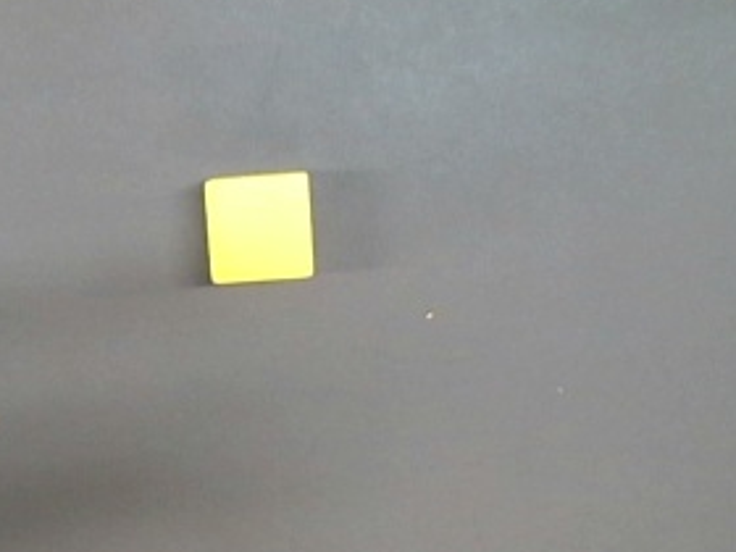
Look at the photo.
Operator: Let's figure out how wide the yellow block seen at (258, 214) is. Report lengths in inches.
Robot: 2 in
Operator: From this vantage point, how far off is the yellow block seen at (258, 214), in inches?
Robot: 19 in
